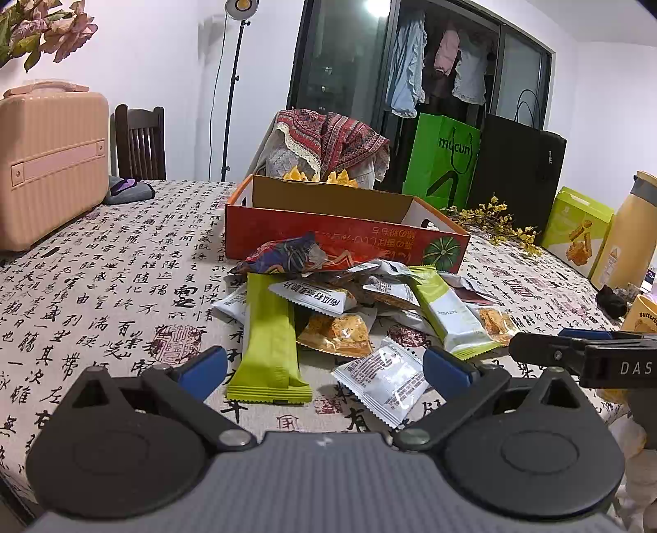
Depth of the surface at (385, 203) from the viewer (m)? approx. 0.59 m
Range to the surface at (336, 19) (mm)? approx. 1636 mm
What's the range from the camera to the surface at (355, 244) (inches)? approx. 15 in
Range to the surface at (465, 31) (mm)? approx. 2084 mm
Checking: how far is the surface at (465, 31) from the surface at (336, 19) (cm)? approx. 149 cm
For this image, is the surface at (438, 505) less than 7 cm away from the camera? yes
